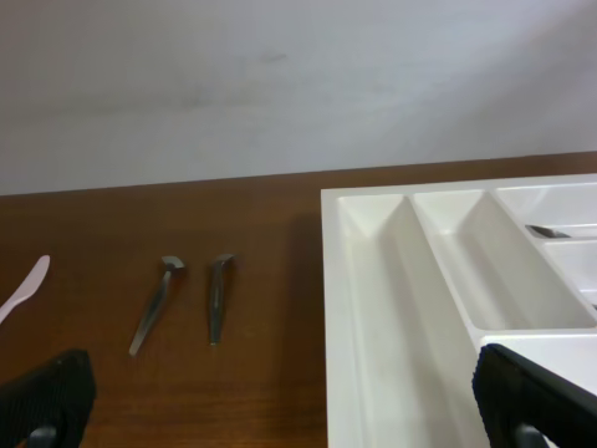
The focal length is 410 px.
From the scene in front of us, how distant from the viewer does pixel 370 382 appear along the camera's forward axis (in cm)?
28.7

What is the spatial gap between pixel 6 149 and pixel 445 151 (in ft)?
2.20

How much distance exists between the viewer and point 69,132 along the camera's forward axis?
593mm

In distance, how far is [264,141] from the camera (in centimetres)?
60.3

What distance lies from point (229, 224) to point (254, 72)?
0.722ft

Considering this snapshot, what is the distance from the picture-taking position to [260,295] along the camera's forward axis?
0.38 meters

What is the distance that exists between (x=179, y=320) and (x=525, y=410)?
317mm

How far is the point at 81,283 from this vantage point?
0.41 metres

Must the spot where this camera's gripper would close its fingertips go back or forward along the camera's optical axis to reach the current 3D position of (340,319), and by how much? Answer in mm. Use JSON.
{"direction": "forward", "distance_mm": 174}

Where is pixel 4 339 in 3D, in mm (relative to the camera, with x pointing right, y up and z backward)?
(-262, -102, -349)

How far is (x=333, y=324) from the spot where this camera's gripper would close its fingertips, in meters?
0.17

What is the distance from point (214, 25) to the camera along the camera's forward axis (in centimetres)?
53.0

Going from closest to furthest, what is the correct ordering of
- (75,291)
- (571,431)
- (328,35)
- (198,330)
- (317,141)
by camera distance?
1. (571,431)
2. (198,330)
3. (75,291)
4. (328,35)
5. (317,141)

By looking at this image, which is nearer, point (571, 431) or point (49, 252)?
point (571, 431)

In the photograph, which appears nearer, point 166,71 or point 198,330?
point 198,330

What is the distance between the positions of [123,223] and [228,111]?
0.21 metres

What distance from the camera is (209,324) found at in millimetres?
348

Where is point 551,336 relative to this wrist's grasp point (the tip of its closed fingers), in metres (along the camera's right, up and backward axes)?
(0.156, -0.034, -0.150)

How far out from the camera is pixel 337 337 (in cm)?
25.4

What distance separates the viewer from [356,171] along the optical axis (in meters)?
0.62

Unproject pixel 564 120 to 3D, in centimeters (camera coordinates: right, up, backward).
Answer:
(38.6, 15.1, -59.2)

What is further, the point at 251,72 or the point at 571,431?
the point at 251,72

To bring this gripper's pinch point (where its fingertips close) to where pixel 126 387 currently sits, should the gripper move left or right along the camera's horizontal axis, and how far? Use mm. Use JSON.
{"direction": "left", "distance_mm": 124}

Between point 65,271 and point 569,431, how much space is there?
47.5 centimetres

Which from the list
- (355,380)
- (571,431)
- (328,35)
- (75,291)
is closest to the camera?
(571,431)

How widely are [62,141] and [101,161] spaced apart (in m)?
0.06

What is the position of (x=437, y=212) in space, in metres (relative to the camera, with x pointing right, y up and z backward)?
(0.148, 0.013, -0.436)
